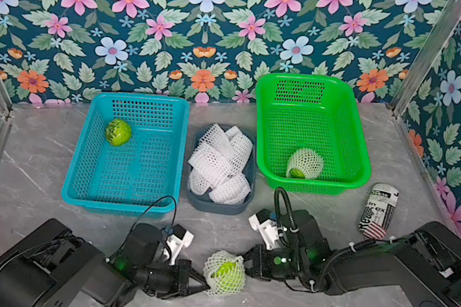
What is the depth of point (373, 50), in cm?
112.0
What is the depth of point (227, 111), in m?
1.220
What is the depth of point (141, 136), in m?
1.136
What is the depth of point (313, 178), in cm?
99.6
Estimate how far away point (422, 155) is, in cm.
116.3
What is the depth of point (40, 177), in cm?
107.1
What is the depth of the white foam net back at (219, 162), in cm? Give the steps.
Physical size ~ 19.7 cm
Edges: (218, 200), (220, 124)
Size in the image = sqrt((220 - 218)**2 + (200 - 124)**2) = 76 px
Focal length ~ 410 px
Distance = focal length * physical size / size in the image = 410 * 19.7 / 76 = 106.3 cm
